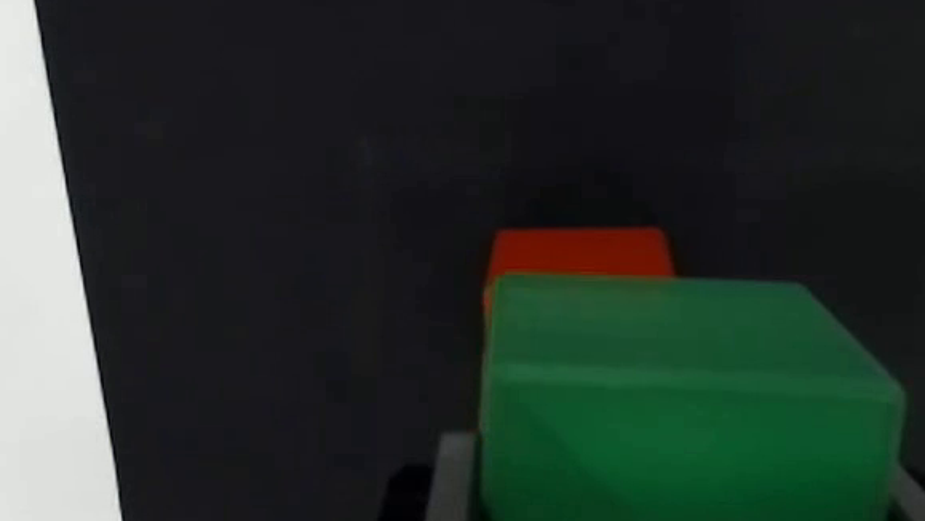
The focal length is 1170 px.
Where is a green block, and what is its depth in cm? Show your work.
Location: (690, 406)
Edge pixels: (482, 490), (886, 510)
Size in the image = sqrt((886 - 482)**2 + (510 - 490)**2) = 404 px
True size ~ 5.1 cm
Depth = focal length * true size / size in the image = 1170 * 5.1 / 404 = 14.8 cm
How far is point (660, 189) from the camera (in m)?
0.346
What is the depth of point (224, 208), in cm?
36.4
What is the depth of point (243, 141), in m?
0.354
